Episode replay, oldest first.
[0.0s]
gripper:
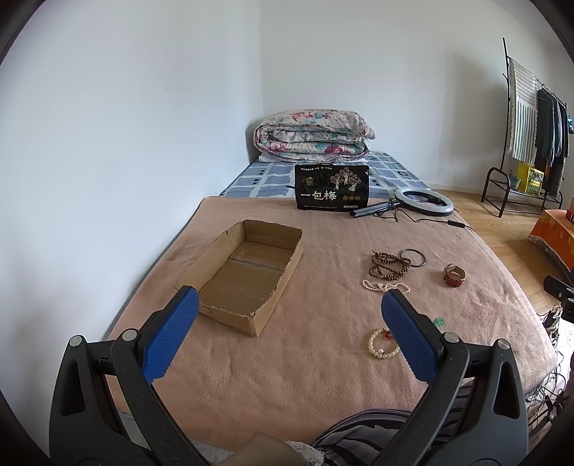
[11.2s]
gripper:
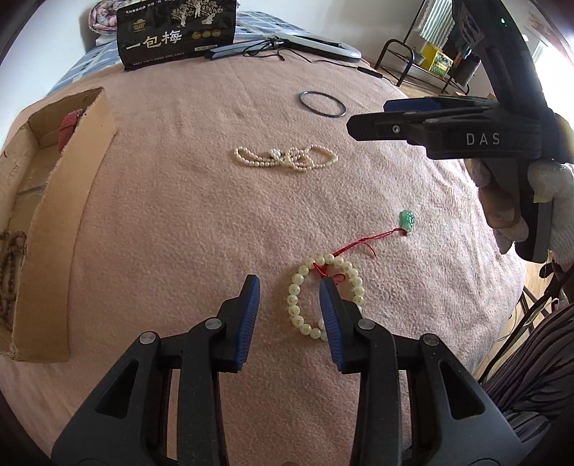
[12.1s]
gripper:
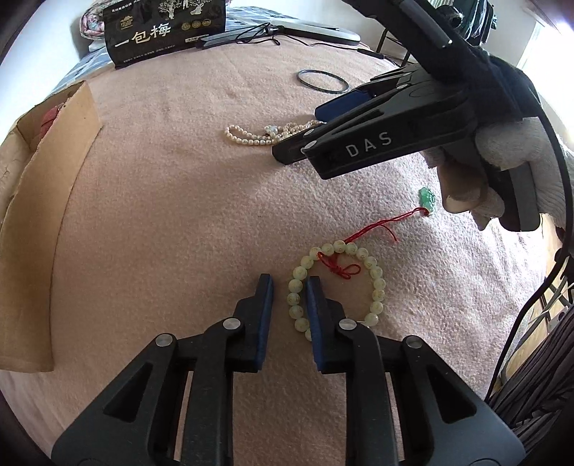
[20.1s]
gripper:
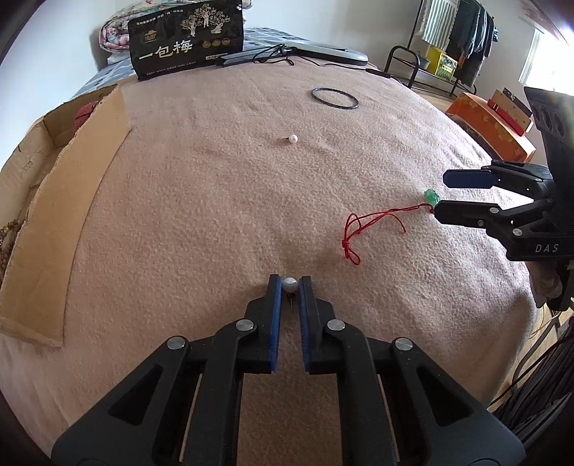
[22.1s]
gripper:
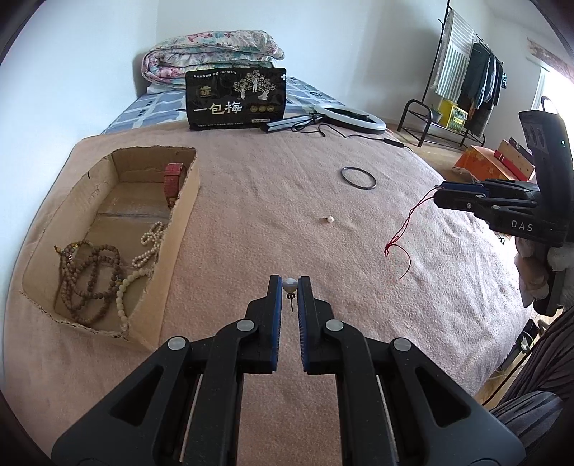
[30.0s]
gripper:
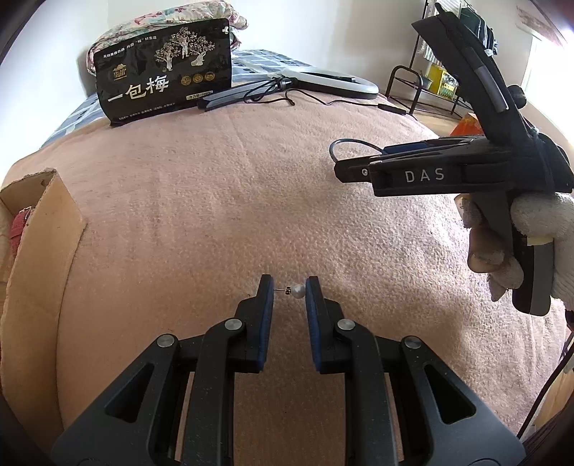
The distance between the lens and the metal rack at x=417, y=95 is 51.3 inches.
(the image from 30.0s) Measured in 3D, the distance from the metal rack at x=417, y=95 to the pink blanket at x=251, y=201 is 72.6 inches.
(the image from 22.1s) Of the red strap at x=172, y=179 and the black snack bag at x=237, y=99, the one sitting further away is the black snack bag.
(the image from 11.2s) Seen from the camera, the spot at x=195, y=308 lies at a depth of 5.1 inches.
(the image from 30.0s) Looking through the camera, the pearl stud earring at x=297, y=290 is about 4.9 inches away.
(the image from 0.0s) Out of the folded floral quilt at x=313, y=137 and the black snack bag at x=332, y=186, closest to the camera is the black snack bag.
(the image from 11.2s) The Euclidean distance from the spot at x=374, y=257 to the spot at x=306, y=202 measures 2.9 inches.
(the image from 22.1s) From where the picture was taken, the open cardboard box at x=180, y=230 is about 8.8 inches away.
